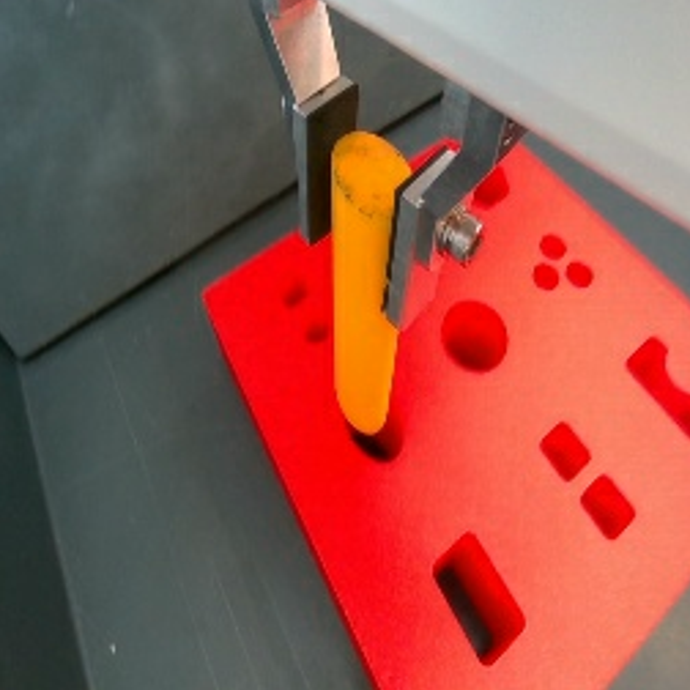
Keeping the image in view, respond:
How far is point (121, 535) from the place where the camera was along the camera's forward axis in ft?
0.793

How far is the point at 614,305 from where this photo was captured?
9.59 inches

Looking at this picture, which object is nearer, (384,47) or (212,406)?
(212,406)

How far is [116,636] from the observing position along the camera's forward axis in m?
0.220

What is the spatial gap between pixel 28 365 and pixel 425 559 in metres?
0.281

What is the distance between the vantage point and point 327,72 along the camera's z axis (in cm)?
13.0

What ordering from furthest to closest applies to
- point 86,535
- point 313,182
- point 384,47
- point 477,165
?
point 384,47
point 86,535
point 313,182
point 477,165

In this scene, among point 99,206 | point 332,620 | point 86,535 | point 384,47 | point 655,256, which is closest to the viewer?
point 332,620

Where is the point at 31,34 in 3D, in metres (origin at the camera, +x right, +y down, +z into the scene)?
(-0.201, -0.149, 0.269)

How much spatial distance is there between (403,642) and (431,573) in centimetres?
2.4

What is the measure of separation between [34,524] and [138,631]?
0.076 m

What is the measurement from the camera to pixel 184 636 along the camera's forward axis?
219 millimetres

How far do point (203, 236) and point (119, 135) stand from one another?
0.249ft

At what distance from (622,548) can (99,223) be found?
0.339 m

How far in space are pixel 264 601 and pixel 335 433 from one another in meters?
0.080

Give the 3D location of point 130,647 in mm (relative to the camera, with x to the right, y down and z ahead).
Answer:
(-111, 118, 218)

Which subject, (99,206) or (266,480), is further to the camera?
(99,206)

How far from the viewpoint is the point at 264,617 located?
0.731 ft

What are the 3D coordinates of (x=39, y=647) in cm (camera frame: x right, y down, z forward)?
(-14.5, 10.8, 19.9)

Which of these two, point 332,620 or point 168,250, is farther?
point 168,250

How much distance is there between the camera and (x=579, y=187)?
35.2 centimetres

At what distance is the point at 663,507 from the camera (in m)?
0.196

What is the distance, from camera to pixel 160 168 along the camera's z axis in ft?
1.010
